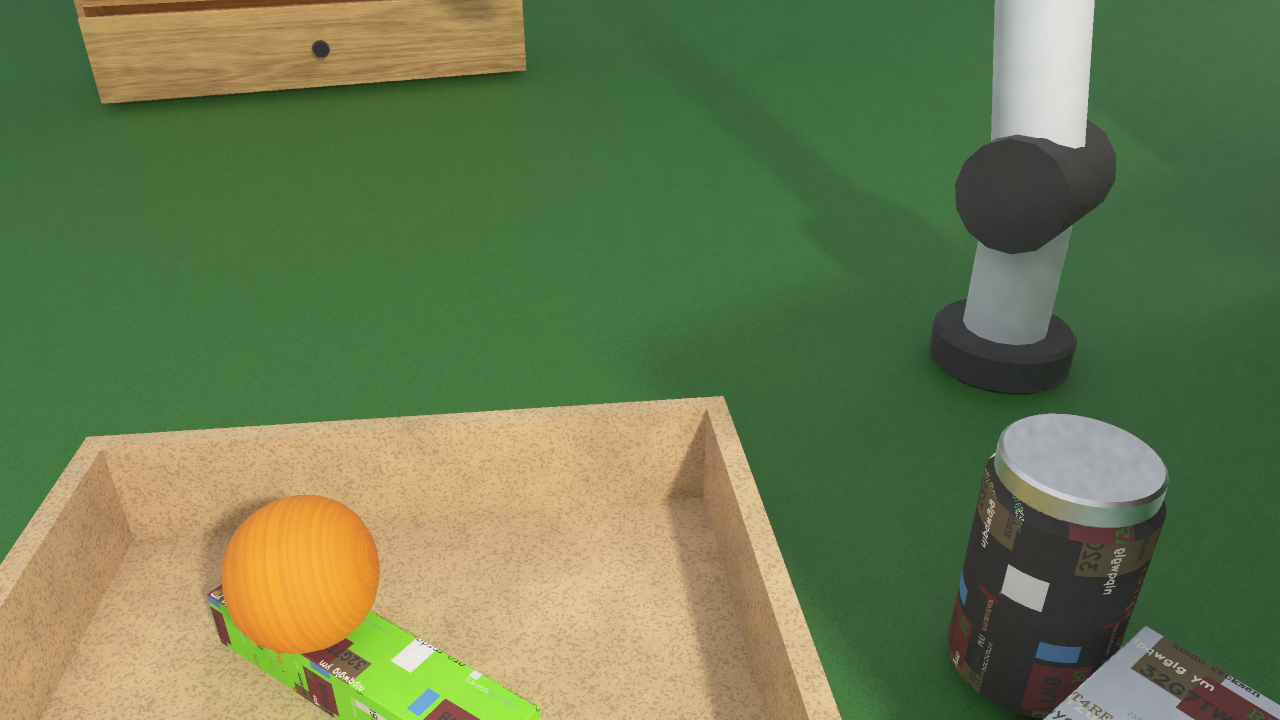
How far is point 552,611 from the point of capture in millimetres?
559

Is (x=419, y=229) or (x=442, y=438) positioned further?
(x=419, y=229)

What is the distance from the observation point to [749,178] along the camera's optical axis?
122.6 cm

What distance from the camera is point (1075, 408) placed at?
0.754 meters

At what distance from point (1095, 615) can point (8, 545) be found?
64.4 cm

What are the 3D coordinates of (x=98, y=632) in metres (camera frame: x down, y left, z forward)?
(0.156, 0.310, 0.545)

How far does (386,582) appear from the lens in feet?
1.904

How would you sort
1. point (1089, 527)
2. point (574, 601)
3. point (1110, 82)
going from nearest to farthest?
point (1089, 527) → point (574, 601) → point (1110, 82)

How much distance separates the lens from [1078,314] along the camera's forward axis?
0.895 metres

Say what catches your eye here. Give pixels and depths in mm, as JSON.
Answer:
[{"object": "jar", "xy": [1054, 558], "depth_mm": 442}]

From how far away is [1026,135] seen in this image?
69.7 cm

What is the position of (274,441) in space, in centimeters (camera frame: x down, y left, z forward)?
(5.1, 22.7, 59.1)

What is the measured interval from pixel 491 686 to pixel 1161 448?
1.732ft

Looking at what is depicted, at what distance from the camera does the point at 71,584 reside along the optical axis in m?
0.533

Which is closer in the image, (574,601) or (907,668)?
(907,668)

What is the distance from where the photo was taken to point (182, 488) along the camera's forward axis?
1.968 feet

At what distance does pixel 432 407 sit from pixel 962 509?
1.325 ft

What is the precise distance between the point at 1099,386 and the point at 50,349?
2.946ft
